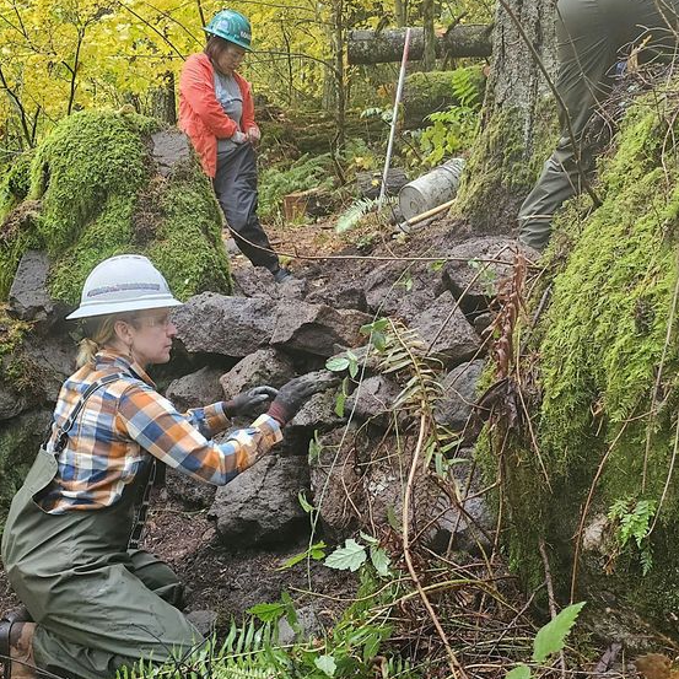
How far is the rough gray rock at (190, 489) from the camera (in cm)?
519.1
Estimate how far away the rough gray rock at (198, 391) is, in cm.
527.0
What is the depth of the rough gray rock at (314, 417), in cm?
440.2
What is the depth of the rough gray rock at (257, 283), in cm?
705.9
